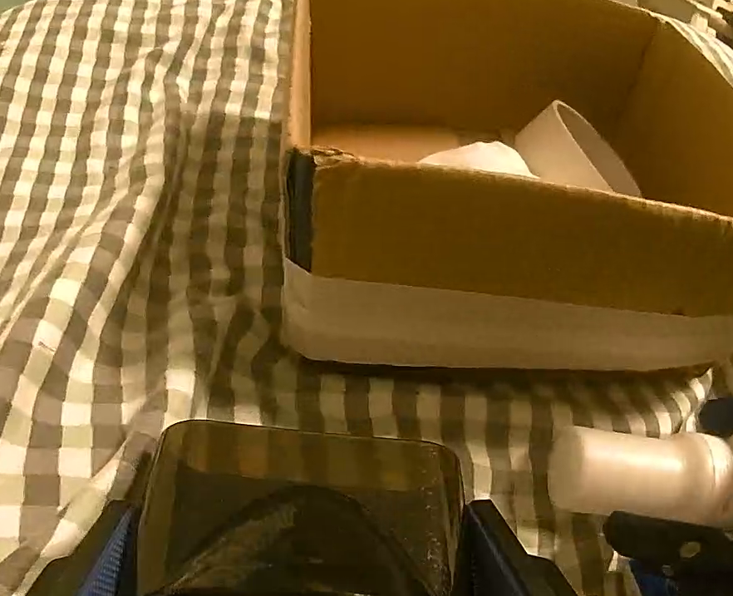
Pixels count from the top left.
**Hey, which is nearer the camera, the black hair-dryer nozzle at (303, 539) or the open cardboard box at (528, 248)?**
The black hair-dryer nozzle.

**Hey, which is nearer the camera, the white tape roll at (578, 148) or point (317, 190)?**
Point (317, 190).

**Hey, which is nearer the camera, point (51, 279) or point (3, 123)?**
Point (51, 279).

**Hey, which is nearer the camera, point (1, 288) or point (184, 192)?**
Point (1, 288).

**Hey, which is nearer the camera, point (567, 79) or point (477, 272)?**
Point (477, 272).

